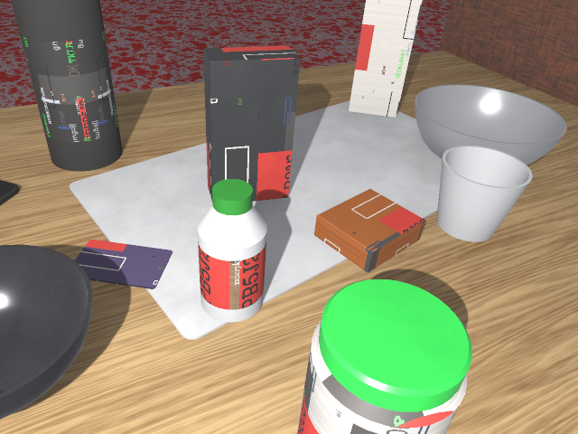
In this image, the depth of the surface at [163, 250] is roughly 46.0 centimetres.
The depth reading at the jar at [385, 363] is 20.4 centimetres.
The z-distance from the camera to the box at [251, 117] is 47.8 centimetres.
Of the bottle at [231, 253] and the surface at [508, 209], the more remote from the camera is the surface at [508, 209].
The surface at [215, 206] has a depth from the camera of 34.8 centimetres.
